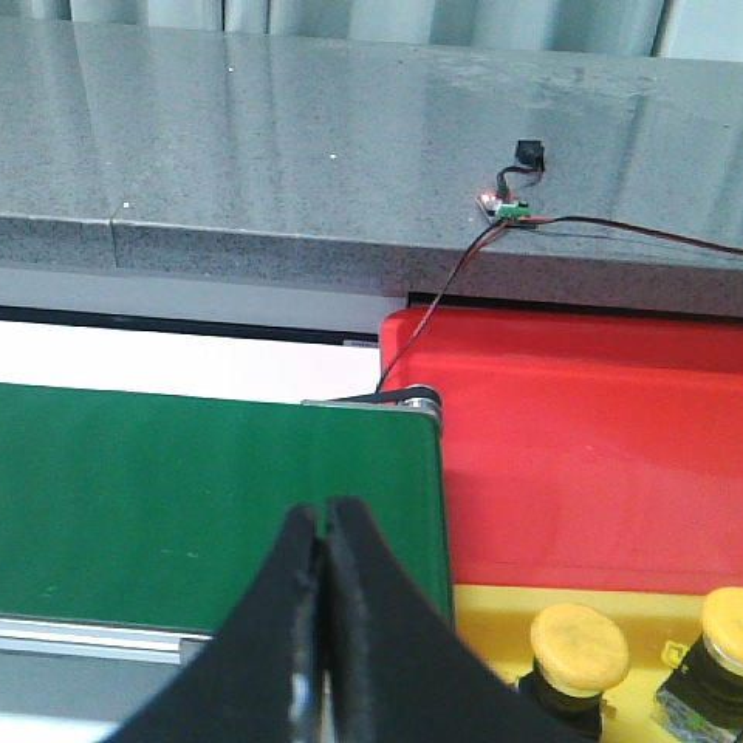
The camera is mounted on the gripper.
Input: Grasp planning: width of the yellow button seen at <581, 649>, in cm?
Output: ~3.6 cm
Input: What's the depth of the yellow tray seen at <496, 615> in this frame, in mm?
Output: ~369 mm
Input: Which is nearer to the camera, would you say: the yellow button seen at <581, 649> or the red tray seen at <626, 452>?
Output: the yellow button
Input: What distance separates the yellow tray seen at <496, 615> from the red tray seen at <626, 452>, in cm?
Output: ~19.2 cm
